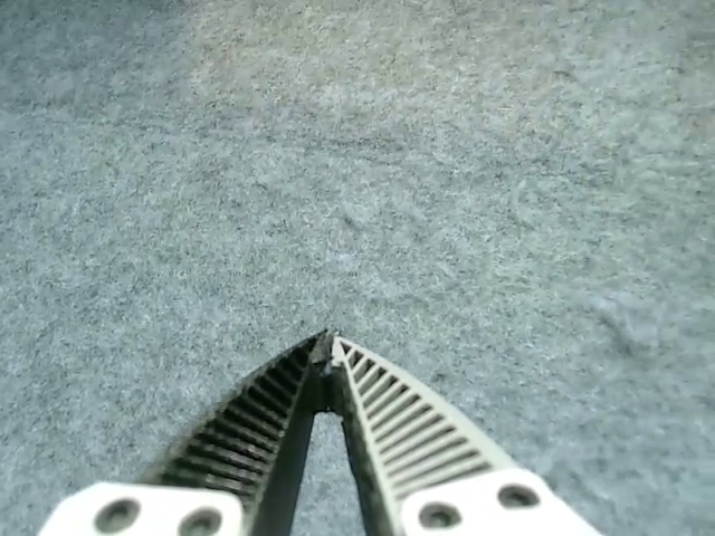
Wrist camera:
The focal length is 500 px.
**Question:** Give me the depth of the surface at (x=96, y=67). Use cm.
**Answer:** 30 cm.

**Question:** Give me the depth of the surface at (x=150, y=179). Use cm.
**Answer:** 25 cm.

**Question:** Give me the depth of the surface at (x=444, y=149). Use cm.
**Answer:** 21 cm.

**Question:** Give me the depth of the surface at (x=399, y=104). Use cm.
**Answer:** 22 cm.

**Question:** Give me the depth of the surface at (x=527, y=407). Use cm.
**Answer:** 16 cm.

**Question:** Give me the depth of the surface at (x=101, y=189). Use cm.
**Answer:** 25 cm.

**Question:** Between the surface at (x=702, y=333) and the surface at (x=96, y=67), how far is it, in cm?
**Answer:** 33 cm.

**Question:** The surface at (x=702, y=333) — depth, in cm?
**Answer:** 15 cm.

